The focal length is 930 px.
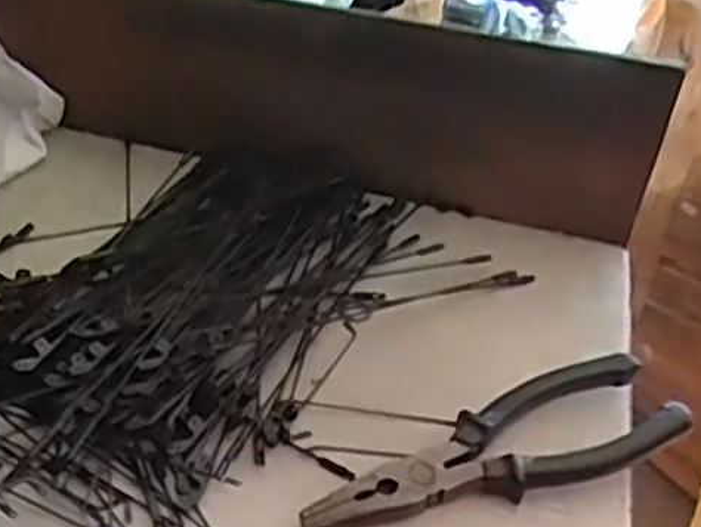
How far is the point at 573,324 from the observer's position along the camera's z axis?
51.1cm

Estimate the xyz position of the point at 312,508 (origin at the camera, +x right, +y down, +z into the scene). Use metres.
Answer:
(-0.016, 0.100, 0.386)

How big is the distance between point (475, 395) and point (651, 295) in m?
0.845

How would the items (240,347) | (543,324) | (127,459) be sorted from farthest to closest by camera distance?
(543,324)
(240,347)
(127,459)

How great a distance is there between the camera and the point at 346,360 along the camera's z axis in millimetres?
462

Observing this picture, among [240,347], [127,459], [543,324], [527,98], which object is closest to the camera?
[127,459]

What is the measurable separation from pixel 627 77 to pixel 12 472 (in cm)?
38.5

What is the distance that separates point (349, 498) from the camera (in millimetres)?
390

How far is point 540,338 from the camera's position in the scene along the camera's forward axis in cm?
49.5

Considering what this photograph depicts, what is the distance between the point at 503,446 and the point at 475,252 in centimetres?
13.9

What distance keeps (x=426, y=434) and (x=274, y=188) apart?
8.07 inches

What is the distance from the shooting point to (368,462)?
418mm

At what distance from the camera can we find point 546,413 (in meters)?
0.444

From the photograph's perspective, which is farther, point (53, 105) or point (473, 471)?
point (53, 105)

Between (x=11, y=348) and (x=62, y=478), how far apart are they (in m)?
0.066

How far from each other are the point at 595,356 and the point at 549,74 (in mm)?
169

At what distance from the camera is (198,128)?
58.4cm

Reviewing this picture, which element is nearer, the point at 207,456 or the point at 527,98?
the point at 207,456

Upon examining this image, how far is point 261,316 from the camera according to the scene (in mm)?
463

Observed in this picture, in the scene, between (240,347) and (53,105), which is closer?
(240,347)

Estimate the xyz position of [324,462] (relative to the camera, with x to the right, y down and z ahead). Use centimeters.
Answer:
(-1.2, 8.7, 41.3)

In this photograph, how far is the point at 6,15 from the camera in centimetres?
57.3

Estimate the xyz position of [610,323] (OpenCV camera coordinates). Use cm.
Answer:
(14.1, 3.2, 52.0)
